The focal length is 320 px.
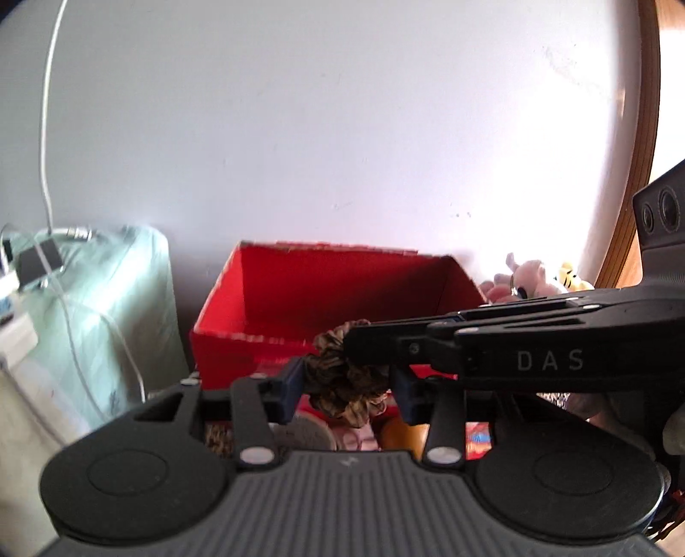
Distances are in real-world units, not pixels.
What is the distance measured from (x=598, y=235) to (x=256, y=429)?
2.637 ft

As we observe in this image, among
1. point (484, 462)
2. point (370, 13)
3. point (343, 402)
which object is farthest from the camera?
point (370, 13)

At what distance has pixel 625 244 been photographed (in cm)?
55.9

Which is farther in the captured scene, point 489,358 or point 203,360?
point 203,360

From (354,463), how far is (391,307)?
1.323 ft

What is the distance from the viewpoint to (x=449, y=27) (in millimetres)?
357

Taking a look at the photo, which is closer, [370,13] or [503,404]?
[503,404]

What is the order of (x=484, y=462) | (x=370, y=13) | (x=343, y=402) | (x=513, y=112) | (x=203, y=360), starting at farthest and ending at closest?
(x=513, y=112), (x=370, y=13), (x=203, y=360), (x=343, y=402), (x=484, y=462)

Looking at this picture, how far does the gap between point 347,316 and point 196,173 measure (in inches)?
12.29

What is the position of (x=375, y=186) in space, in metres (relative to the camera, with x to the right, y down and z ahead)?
(0.037, -0.157, 0.482)

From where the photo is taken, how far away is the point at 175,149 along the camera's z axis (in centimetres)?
39.6

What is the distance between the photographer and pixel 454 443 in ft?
0.21

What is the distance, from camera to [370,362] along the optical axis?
0.410 ft

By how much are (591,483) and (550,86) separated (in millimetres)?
626

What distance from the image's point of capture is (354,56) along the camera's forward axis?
37.4 centimetres

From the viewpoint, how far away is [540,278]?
44.6 cm

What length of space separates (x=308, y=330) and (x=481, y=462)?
402 mm

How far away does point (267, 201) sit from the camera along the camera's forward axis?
0.47 metres

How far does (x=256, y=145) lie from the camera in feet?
1.38

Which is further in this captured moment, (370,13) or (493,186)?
(493,186)

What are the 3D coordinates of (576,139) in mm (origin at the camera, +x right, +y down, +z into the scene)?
(439, -290, 464)

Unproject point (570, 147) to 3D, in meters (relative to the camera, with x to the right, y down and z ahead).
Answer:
(0.424, -0.272, 0.473)

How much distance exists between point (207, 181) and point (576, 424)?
499 mm
